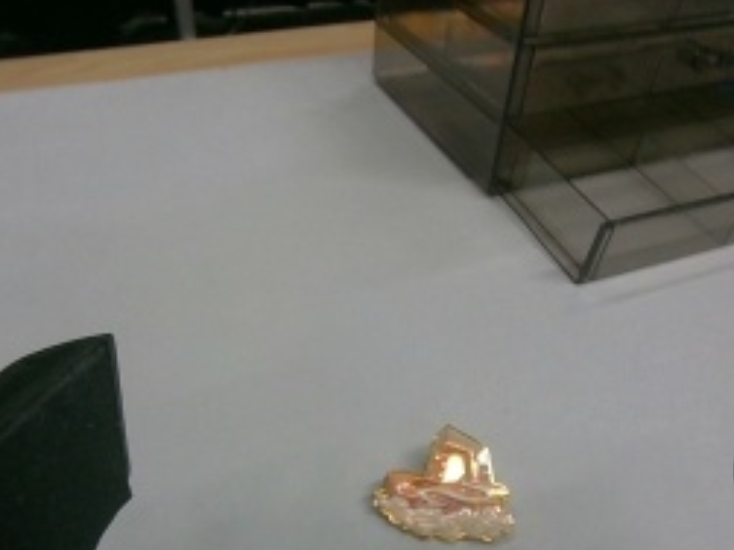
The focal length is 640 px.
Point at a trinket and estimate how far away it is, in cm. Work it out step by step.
Location: (445, 487)
Edge pixels: (411, 535), (492, 468)
Span in the image = √((492 − 411)² + (535 − 468)²) = 105 px
Actual span ≈ 3.0 cm
Depth = focal length × actual span ÷ span in the image = 640 × 3.0 ÷ 105 = 18.3 cm
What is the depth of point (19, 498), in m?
0.065
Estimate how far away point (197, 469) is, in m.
0.190
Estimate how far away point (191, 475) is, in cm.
18.8
